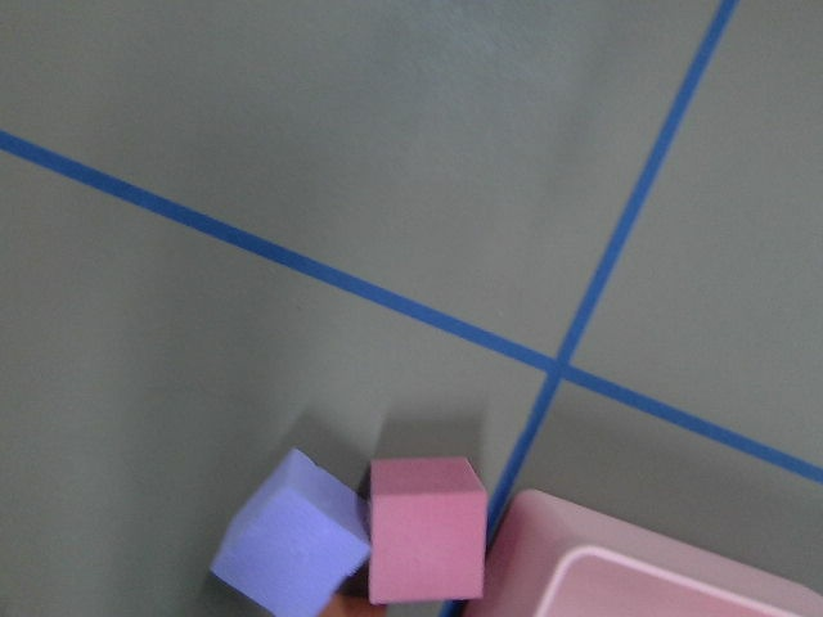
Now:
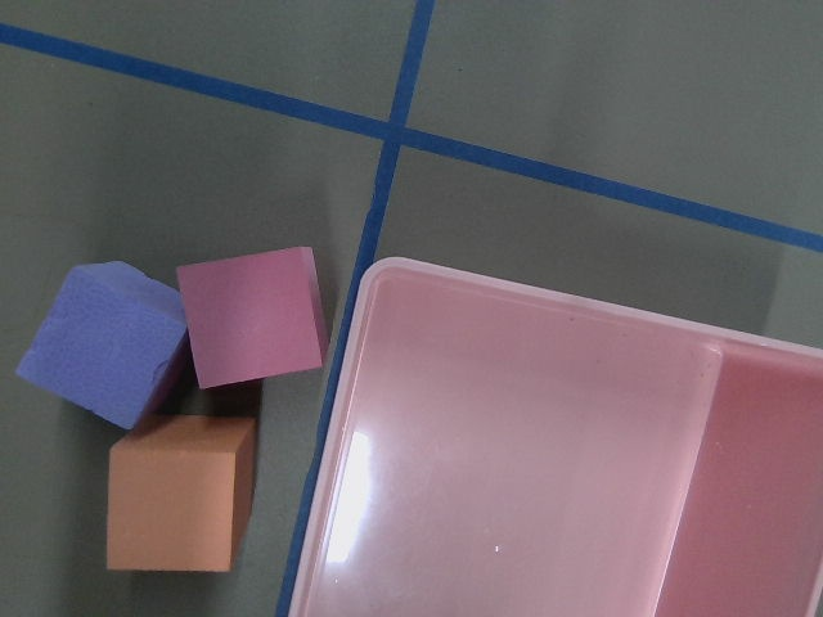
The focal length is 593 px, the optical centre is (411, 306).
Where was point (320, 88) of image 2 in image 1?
[501, 319]
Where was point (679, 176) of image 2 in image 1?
[797, 440]
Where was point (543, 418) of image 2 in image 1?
out of view
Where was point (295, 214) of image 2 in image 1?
[457, 426]
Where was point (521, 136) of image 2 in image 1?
[667, 387]
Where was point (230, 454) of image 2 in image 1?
out of view
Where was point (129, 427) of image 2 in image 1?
out of view
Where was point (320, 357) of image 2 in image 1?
[481, 590]
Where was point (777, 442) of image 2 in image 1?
out of view
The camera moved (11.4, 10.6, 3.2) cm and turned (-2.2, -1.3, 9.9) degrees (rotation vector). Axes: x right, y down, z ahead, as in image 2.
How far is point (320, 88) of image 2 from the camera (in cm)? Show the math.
Same point in image 1: (501, 319)
Lens distortion: small
Corrected for the turn = (501, 319) rotated by (2.2, 1.3, -9.9) degrees = (514, 279)
Parallax in x = 514 − 320 = 194 px
Pixels from centre = 514 − 411 = 103 px
Depth = (focal length × move right − pixels from centre × move ahead) ÷ parallax = (593 × 11.4 − 103 × 3.2) ÷ 194 = (6760.2 − 329.6) ÷ 194 = 6430.6 ÷ 194 = 33.1 cm
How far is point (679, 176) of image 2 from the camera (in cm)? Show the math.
Same point in image 1: (797, 440)
Lens distortion: small
Corrected for the turn = (797, 440) rotated by (2.2, 1.3, -9.9) degrees = (830, 348)
Parallax in y = 348 − 176 = 172 px
Pixels from centre = 348 − 306 = 42 px
Depth = (focal length × move down − pixels from centre × move ahead) ÷ parallax = (593 × 10.6 − 42 × 3.2) ÷ 172 = (6285.8 − 134.4) ÷ 172 = 6151.4 ÷ 172 = 35.8 cm
